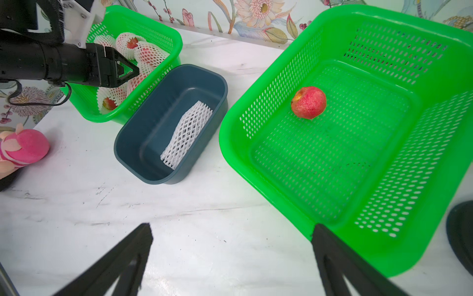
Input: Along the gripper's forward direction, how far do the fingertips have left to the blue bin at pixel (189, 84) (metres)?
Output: 0.375
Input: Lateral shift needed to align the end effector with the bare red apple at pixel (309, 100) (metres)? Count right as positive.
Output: 0.138
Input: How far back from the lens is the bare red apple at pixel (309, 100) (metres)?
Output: 0.297
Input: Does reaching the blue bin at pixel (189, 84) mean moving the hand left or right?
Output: left
